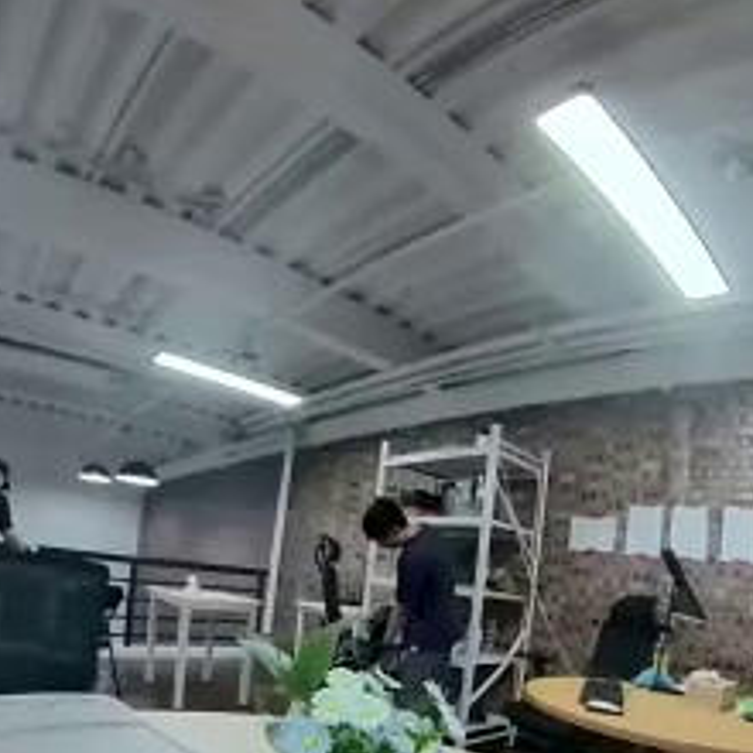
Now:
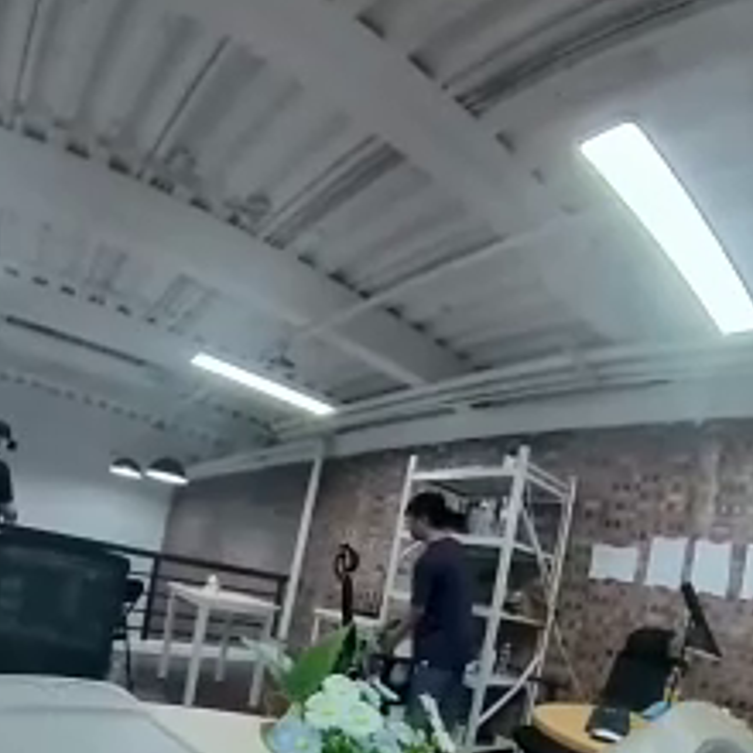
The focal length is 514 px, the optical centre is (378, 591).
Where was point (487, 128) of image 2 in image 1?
[440, 107]
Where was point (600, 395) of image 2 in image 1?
[568, 368]
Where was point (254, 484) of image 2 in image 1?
[226, 480]
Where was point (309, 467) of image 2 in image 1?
[281, 459]
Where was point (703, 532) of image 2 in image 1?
[679, 498]
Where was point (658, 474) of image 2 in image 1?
[631, 443]
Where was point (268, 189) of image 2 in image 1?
[221, 182]
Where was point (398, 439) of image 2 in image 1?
[369, 425]
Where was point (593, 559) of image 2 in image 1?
[572, 532]
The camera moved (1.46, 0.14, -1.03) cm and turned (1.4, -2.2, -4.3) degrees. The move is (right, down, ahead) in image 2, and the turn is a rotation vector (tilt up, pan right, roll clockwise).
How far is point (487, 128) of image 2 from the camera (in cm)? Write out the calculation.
Same point in image 1: (440, 107)
Lens distortion: too large to triangulate
Depth by eye ~ 165.7 cm
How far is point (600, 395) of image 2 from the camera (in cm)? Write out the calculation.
Same point in image 1: (568, 368)
Lens distortion: too large to triangulate
Depth by eye ~ 303.5 cm
